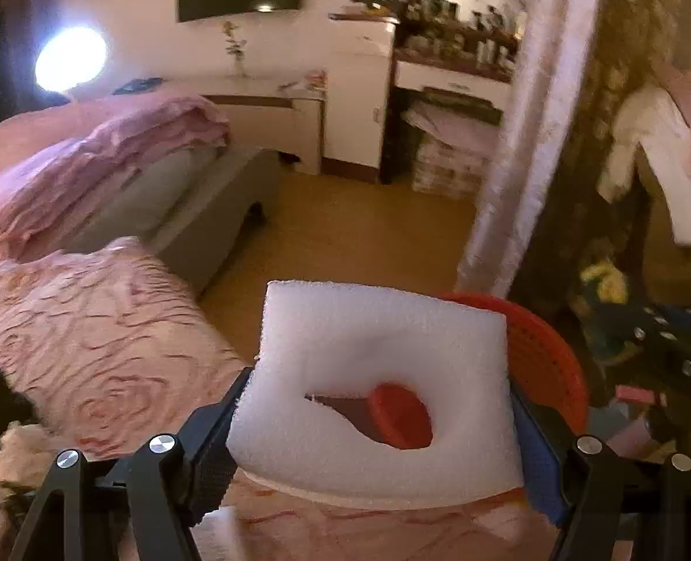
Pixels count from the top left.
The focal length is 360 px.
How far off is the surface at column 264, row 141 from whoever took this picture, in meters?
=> 1.686 m
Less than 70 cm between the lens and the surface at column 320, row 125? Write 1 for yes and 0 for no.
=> 0
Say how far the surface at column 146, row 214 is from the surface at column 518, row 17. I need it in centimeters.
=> 168.7 cm
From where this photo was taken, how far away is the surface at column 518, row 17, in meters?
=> 1.157 m
